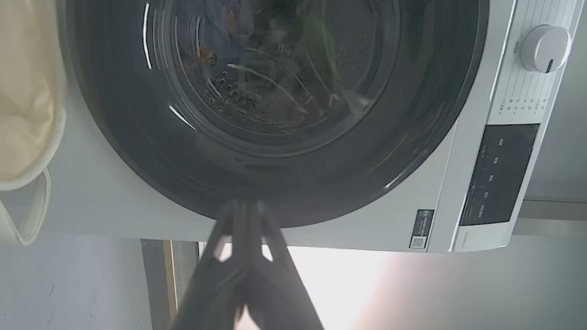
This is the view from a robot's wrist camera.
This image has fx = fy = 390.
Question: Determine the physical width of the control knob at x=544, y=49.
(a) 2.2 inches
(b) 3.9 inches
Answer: a

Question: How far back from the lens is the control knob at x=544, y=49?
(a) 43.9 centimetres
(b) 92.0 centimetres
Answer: a

